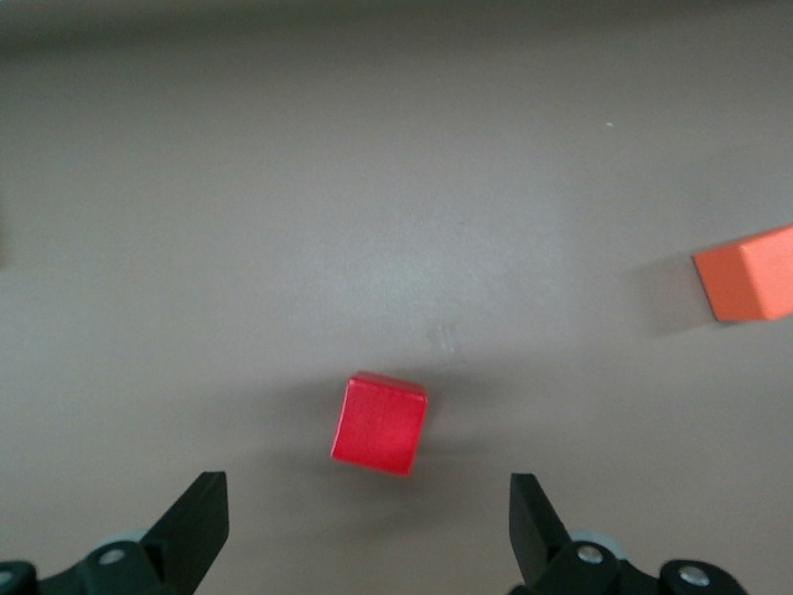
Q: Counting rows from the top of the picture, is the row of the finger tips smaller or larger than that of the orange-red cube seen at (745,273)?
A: The row number is larger for the finger tips.
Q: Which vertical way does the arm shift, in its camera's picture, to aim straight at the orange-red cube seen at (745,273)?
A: Camera frame says up.
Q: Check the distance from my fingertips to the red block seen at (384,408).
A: The gap is 0.119 metres.
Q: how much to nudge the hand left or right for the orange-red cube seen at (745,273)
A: Maybe 0.222 metres right.
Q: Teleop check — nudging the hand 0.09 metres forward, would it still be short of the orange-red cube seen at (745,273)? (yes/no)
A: yes
